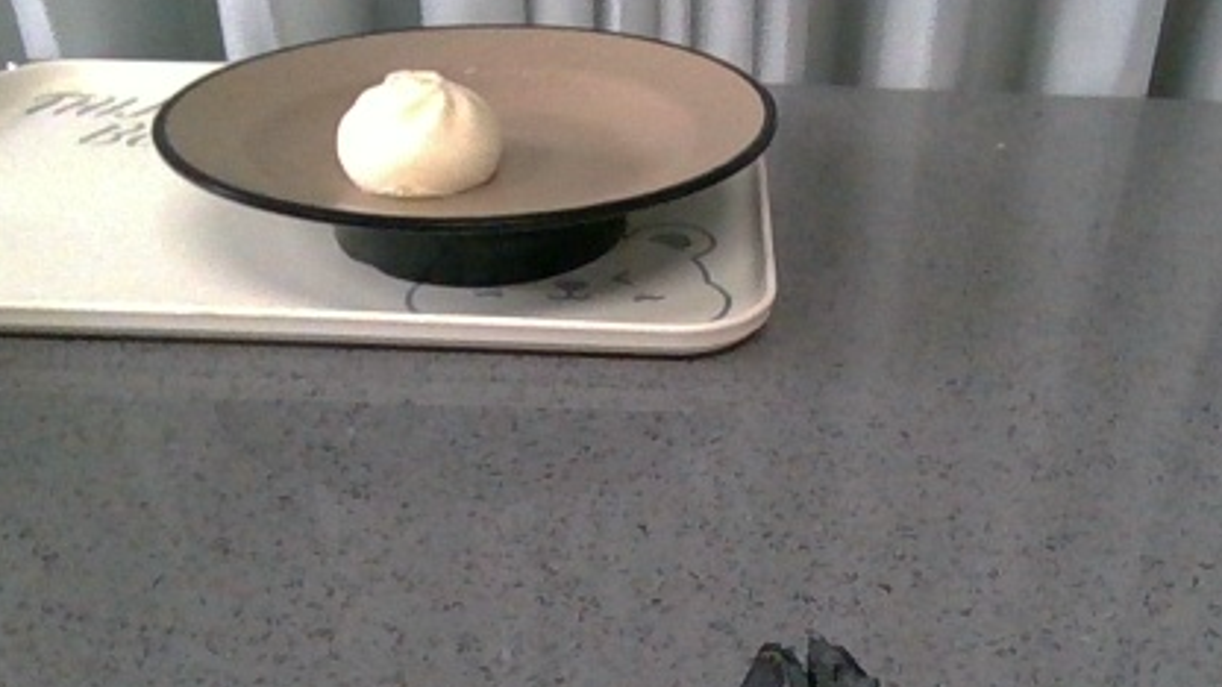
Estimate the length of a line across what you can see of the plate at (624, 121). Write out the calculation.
True span ≈ 20.0 cm
Edge pixels: (163, 155), (759, 155)
Span in pixels = 759 - 163 = 596 px
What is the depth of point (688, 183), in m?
0.378
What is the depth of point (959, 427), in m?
0.358
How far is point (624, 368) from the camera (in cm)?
38.2
